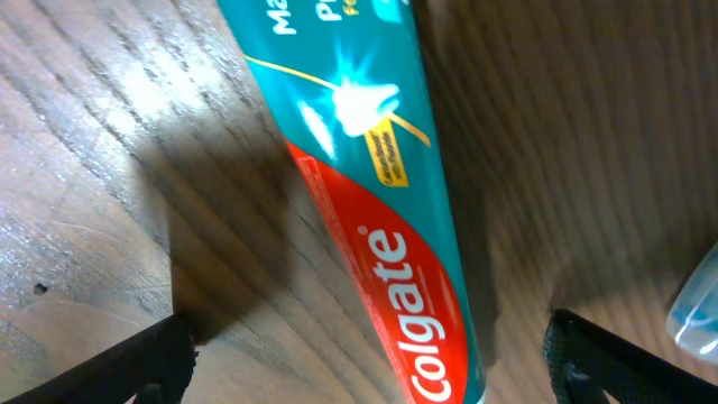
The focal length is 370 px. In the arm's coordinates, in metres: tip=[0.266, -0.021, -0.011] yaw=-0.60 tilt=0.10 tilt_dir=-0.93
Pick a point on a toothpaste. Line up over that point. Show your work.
Toothpaste: pixel (330, 49)
Spot straight below the gripper: (357, 318)
Error right in the picture ≈ -0.006 m
Error up in the picture ≈ 0.069 m
Picture right, in the arm's axes = (cos(yaw), sin(yaw)) = (cos(-0.60), sin(-0.60)) = (0.825, -0.565)
Picture up, in the arm's axes = (-sin(yaw), cos(yaw)) = (0.565, 0.825)
Move = error right × picture right + error up × picture up = -0.006 × (0.825, -0.565) + 0.069 × (0.565, 0.825) = (0.034, 0.060) m
Target = tip + move = (0.266, -0.021) + (0.034, 0.060) = (0.300, 0.039) m
Length of the move = √(0.034² + 0.060²) = 0.069 m
Lined up already (within 0.02 m)? 0.069 ≥ 0.02, so no
